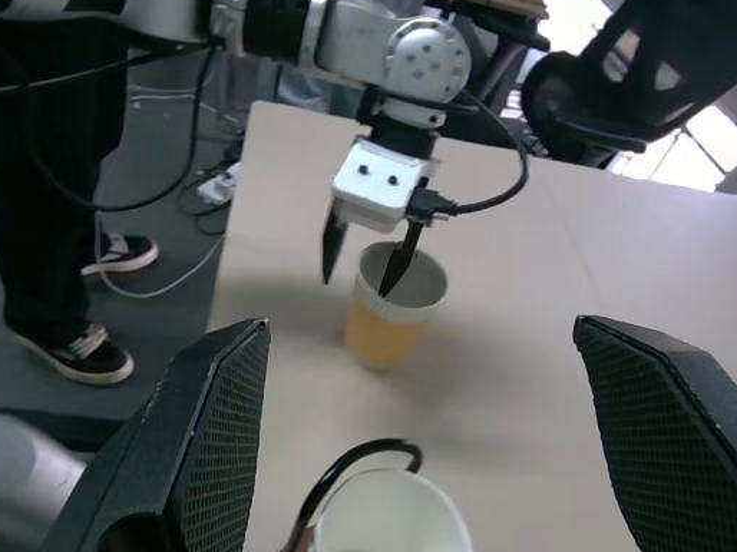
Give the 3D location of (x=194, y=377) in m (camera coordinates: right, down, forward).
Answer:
(-0.023, 0.013, 0.074)

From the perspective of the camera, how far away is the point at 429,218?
35.4 cm

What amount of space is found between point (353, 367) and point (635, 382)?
1.248 ft

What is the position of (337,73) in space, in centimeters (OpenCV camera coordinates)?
(-2.0, -13.2, 36.6)

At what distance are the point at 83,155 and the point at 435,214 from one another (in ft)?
2.471

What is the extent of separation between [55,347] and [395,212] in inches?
40.68

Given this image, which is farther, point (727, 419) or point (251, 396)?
point (251, 396)

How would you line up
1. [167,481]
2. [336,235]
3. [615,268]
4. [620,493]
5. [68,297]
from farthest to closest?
1. [68,297]
2. [615,268]
3. [336,235]
4. [620,493]
5. [167,481]

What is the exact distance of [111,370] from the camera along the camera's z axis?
114.9 centimetres

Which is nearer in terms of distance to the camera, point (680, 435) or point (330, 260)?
point (680, 435)

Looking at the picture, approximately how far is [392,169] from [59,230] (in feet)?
2.699

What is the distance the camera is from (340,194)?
13.27 inches

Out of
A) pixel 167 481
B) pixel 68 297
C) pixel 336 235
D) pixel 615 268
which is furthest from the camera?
pixel 68 297

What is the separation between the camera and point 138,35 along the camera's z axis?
0.360 metres

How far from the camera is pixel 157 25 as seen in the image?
1.147ft

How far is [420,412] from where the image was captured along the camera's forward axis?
0.441 metres

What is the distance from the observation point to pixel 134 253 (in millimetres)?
1371

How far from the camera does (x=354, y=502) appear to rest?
0.943ft

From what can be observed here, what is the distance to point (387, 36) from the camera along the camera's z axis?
1.146 ft

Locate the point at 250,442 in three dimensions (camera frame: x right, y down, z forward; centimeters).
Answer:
(-1.8, 2.6, 8.8)

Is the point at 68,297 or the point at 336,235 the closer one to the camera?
the point at 336,235

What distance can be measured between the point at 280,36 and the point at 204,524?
1.144 feet

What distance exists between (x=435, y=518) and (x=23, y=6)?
35.0cm
